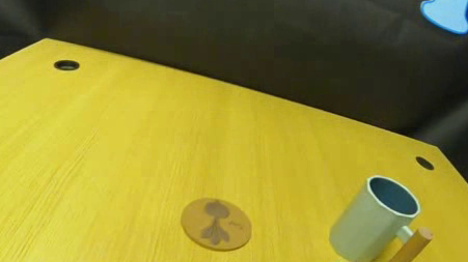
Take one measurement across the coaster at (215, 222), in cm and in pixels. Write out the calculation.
Actual size ≈ 8.1 cm
Opposite edges: (182, 217), (250, 231)
Size in pixels = √((250 − 182)² + (231 − 217)²) = 69 px
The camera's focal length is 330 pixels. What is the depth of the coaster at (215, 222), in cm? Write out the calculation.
Depth = focal length × actual size / size in pixels = 330 × 8.1 / 69 = 38.7 cm
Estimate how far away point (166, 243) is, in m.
0.327
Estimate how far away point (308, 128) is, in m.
0.696
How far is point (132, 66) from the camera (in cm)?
69.3
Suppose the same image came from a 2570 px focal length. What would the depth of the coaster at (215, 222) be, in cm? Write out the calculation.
Depth = focal length × actual size / size in pixels = 2570 × 8.1 / 69 = 301.7 cm
